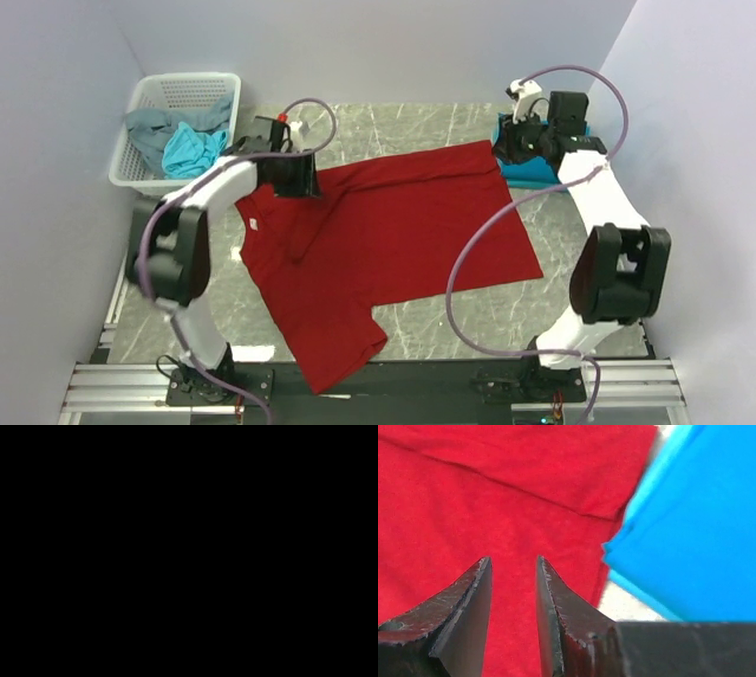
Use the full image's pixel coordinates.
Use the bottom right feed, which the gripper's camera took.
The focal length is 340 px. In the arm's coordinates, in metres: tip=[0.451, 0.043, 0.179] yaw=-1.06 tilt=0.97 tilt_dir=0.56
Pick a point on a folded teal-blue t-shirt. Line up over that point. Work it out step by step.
Folded teal-blue t-shirt: pixel (722, 509)
Going straight down, the gripper lands at: (532, 561)
Gap right in the image ≈ 0.155 m
Gap up in the image ≈ 0.041 m
Image right, in the arm's axes = (cos(yaw), sin(yaw)) = (cos(-1.06), sin(-1.06)) = (0.489, -0.872)
Image up, in the arm's axes = (-sin(yaw), cos(yaw)) = (0.872, 0.489)
Move = gap right × image right + gap up × image up = 0.155 × (0.489, -0.872) + 0.041 × (0.872, 0.489) = (0.112, -0.115) m
Goal = tip + move = (0.451, 0.043) + (0.112, -0.115) = (0.563, -0.072) m
Distance to move = √(0.112² + (-0.115)²) = 0.161 m
Lined up before the move (within 0.02 m)? 0.161 ≥ 0.02, so no
